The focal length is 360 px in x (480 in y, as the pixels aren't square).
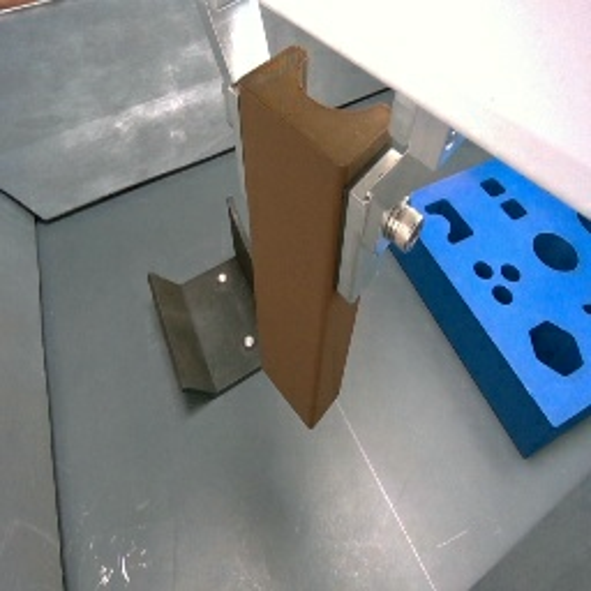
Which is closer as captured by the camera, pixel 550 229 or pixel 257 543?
pixel 257 543

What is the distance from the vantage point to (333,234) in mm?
119

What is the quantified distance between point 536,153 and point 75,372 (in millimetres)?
417

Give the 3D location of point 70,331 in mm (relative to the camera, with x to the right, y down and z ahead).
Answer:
(-244, 30, 399)

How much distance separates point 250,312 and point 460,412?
224 mm

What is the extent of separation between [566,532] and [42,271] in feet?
1.855

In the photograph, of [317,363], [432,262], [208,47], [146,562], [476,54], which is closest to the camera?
[476,54]

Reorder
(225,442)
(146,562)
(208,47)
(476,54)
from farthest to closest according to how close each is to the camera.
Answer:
(208,47) > (225,442) > (146,562) > (476,54)

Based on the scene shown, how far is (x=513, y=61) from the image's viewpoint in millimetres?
63

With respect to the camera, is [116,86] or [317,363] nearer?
[317,363]

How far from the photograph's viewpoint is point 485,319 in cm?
33.1

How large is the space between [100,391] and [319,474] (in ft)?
0.745

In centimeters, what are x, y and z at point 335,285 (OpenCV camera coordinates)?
(1.8, -0.3, 13.8)

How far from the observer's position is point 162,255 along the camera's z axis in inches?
17.80

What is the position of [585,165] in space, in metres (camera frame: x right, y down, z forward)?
(0.049, -0.016, 0.059)

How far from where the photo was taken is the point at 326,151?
106 mm

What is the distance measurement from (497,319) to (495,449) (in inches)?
3.47

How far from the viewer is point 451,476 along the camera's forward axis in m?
0.313

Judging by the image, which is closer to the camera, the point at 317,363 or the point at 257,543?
the point at 317,363

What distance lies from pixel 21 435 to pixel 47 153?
0.993 feet

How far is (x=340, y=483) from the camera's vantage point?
313 millimetres

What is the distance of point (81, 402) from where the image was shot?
0.356 m

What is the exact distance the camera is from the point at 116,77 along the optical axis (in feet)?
1.648
